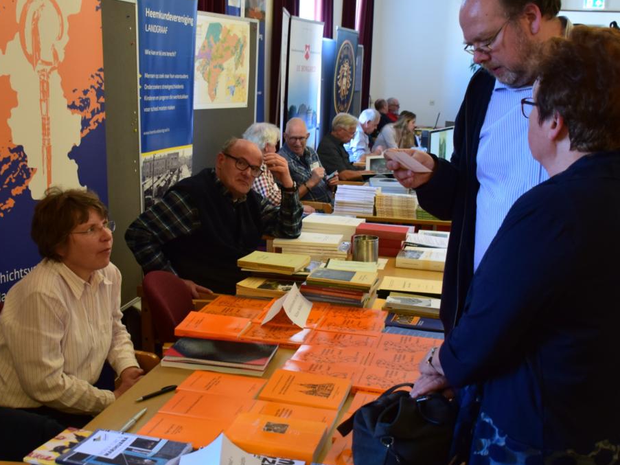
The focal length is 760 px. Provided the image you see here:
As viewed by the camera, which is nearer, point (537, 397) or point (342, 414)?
point (537, 397)

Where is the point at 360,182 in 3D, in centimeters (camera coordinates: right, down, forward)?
(45, -45, 691)

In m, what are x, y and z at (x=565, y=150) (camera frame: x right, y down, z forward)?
(0.44, -0.14, 1.35)

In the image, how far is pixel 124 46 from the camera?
3.83m

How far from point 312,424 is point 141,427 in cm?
41

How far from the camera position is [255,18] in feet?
22.4

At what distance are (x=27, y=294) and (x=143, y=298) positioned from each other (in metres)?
0.83

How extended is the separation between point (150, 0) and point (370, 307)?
2.29m

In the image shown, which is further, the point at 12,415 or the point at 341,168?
the point at 341,168

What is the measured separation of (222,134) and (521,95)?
12.6 ft

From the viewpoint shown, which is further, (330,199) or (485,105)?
(330,199)

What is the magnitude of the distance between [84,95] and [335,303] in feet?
4.52

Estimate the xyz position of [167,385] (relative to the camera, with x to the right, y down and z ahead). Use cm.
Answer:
(-39, 41, 204)

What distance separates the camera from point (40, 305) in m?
2.18

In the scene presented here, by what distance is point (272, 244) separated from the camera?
3556mm

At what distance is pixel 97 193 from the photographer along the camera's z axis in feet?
10.9

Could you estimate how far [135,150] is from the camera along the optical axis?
4022 millimetres

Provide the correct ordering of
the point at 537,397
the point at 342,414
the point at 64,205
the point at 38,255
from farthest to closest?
the point at 38,255
the point at 64,205
the point at 342,414
the point at 537,397

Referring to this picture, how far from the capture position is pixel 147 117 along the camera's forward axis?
13.8 feet

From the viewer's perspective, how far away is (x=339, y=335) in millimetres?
2476

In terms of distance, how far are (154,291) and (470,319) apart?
5.53ft

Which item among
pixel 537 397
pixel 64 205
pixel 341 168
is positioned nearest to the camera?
pixel 537 397

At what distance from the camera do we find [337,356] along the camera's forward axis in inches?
89.4
